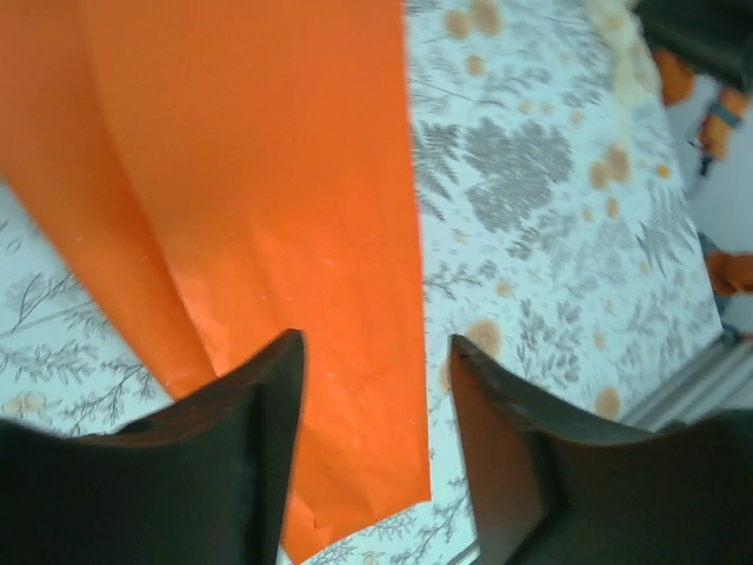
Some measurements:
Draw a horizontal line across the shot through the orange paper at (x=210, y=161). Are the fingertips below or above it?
In the shot, the fingertips are below the orange paper at (x=210, y=161).
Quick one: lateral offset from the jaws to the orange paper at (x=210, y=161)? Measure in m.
Estimate: 0.09 m to the left.
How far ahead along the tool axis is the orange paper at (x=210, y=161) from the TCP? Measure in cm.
Looks like 12 cm.
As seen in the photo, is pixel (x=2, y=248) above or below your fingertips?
In the photo, pixel (x=2, y=248) is above the fingertips.
